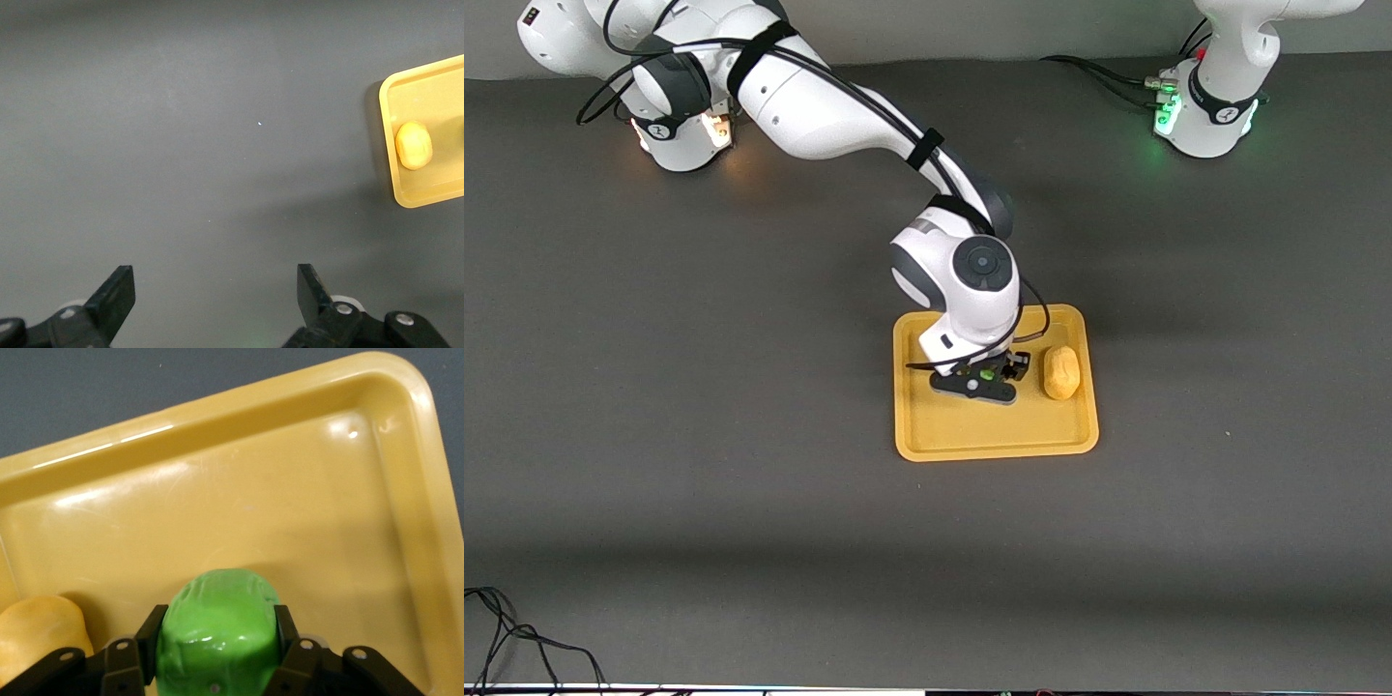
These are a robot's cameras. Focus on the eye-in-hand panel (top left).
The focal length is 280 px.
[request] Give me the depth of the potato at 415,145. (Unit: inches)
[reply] Its depth is about 20.3in.
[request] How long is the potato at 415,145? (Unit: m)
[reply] 0.090m.
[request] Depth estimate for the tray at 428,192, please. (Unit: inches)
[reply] About 22.3in from the camera.
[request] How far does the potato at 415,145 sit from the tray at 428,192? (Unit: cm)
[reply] Estimated: 12.0cm.
